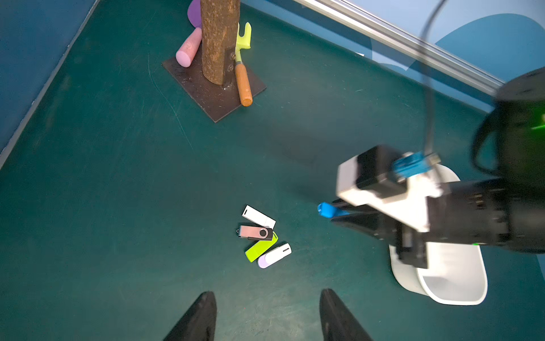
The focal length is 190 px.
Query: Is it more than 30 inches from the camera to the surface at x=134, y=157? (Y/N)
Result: N
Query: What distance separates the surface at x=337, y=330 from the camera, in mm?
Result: 67 millimeters
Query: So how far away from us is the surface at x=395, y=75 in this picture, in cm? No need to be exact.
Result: 53 centimeters
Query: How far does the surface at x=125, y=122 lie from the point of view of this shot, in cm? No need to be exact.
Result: 30 centimeters
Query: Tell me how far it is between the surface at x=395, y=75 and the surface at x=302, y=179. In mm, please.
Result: 429 millimeters
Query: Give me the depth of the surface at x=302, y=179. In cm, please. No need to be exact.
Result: 36 centimeters
